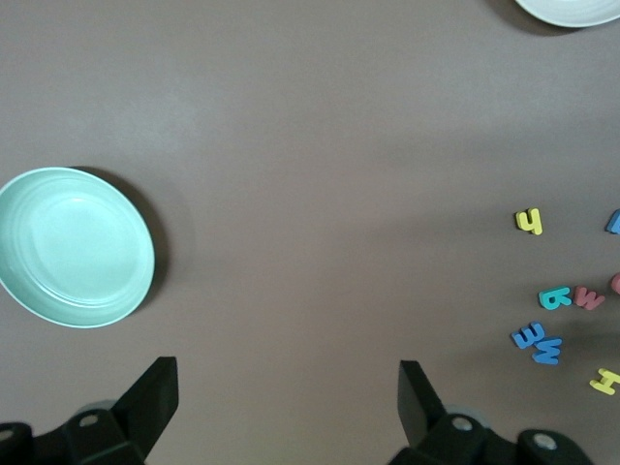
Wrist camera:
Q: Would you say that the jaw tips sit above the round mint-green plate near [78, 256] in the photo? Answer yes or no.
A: No.
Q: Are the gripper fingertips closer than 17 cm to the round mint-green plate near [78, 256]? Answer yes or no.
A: No.
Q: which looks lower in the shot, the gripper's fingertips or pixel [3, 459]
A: Pixel [3, 459].
